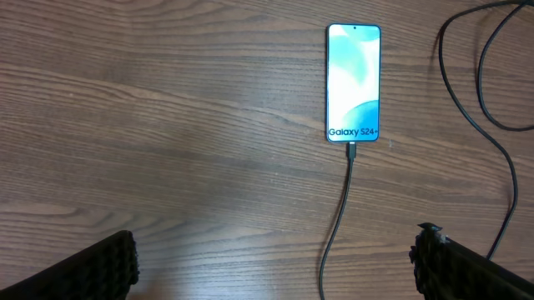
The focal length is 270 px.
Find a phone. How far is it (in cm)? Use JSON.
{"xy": [353, 38], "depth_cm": 36.0}
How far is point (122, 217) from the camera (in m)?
0.348
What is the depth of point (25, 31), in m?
0.314
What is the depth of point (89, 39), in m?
0.324
